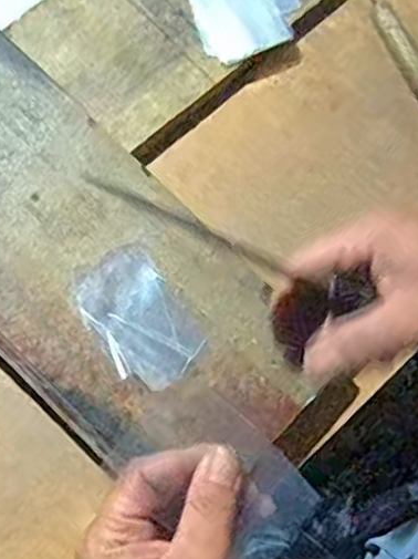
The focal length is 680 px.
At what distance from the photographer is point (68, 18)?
0.603 meters

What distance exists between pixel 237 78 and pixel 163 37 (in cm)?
7.4

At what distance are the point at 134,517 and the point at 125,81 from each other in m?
0.402

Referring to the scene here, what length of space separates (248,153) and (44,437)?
29.9 centimetres

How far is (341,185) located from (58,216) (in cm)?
24.9

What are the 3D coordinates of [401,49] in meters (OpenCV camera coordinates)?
(0.169, -0.204, 0.644)

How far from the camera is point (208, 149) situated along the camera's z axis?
0.607m

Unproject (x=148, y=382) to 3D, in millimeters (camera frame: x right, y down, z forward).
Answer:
(-45, 75, 493)

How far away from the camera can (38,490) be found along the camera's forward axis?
1.648ft

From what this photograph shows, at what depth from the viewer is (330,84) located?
2.110ft

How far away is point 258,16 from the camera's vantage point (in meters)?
0.619

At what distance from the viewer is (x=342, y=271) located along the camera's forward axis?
1.130ft

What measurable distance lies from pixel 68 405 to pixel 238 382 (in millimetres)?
128

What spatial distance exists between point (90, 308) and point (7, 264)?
0.239 feet

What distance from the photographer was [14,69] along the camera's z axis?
0.545 metres

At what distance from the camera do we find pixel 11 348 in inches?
19.31

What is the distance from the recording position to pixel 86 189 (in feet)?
1.736

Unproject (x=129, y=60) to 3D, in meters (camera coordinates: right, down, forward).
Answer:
(-0.070, -0.189, 0.599)
